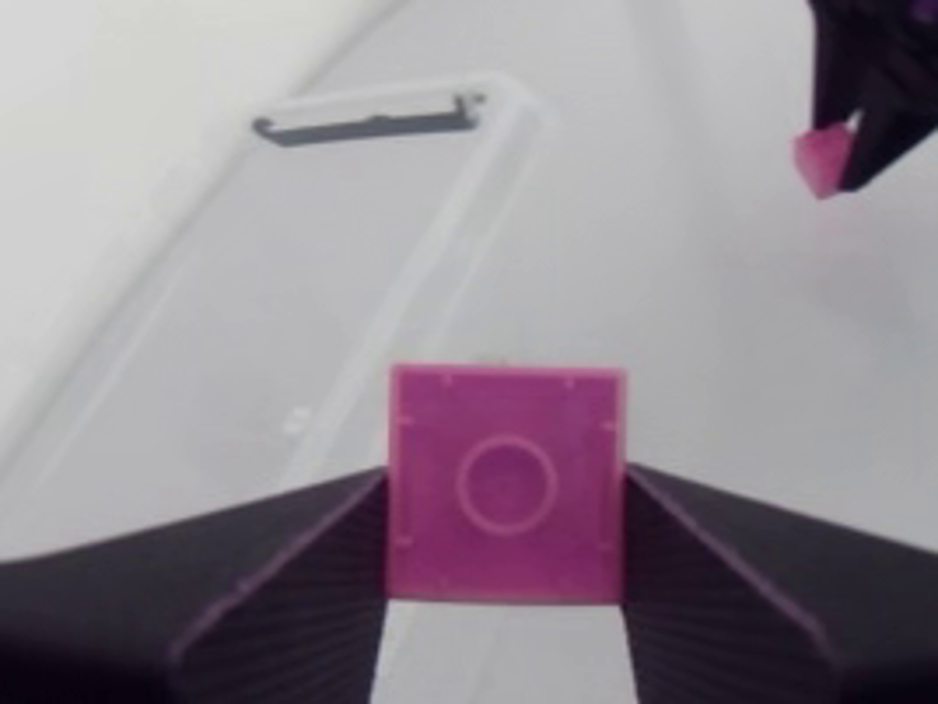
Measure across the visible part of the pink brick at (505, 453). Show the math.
Actual size: about 3.1 cm
Edge pixels: (503, 601), (507, 370)
Size in pixels = sqrt((507 - 503)^2 + (601 - 370)^2) = 231 px
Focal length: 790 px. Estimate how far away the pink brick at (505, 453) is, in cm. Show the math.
Distance = focal length * actual size / size in pixels = 790 * 3.1 / 231 = 10.6 cm
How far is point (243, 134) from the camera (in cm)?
74.5
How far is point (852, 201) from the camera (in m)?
0.422
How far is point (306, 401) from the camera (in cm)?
46.5
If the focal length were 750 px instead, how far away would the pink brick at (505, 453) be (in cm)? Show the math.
Distance = focal length * actual size / size in pixels = 750 * 3.1 / 231 = 10.1 cm
